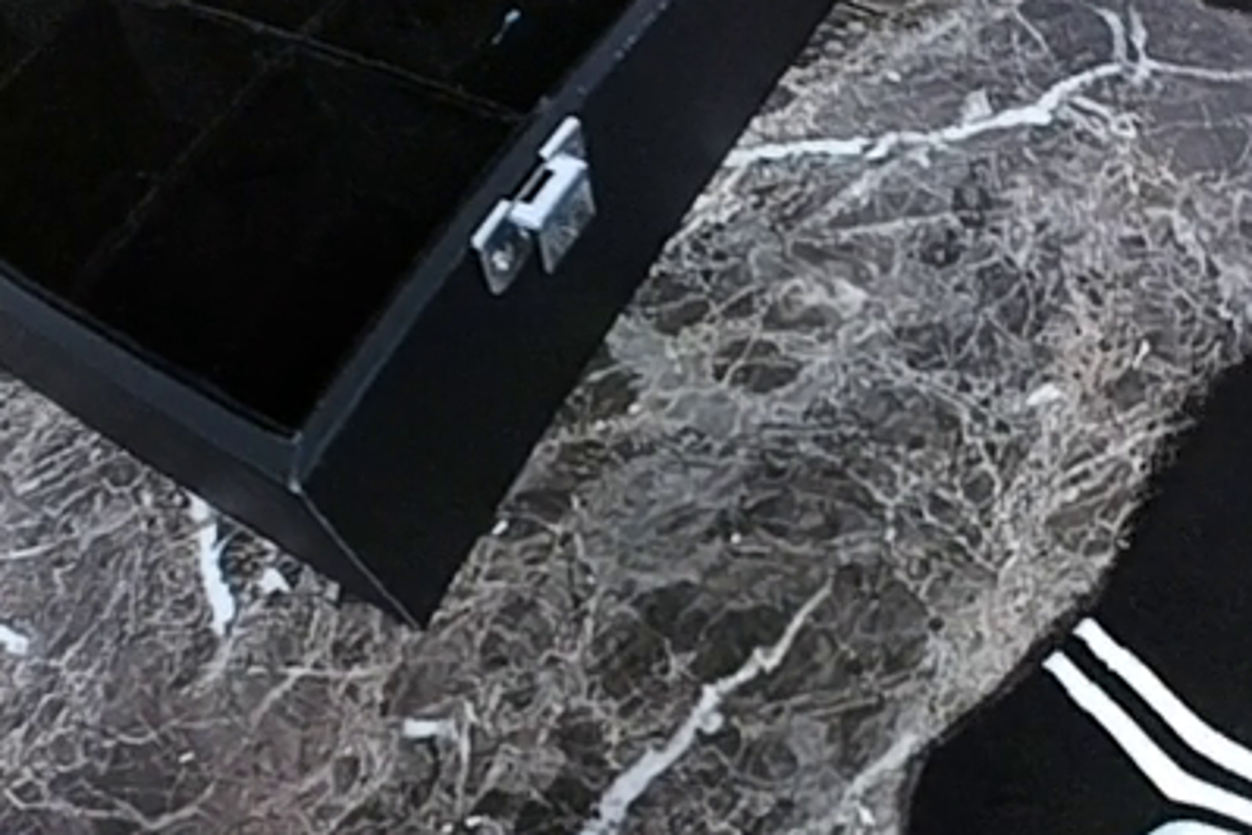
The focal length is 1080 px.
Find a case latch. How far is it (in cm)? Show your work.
Position in the image: (547, 215)
Opposite edges: (489, 283), (587, 160)
Apparent size = sqrt((587 - 489)^2 + (283 - 160)^2) = 157 px
True size ≈ 2.6 cm
Depth = focal length * true size / apparent size = 1080 * 2.6 / 157 = 17.9 cm
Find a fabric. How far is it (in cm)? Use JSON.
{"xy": [1128, 820], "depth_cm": 20.4}
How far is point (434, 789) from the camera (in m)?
0.20
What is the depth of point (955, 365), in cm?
24.8
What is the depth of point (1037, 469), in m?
0.24
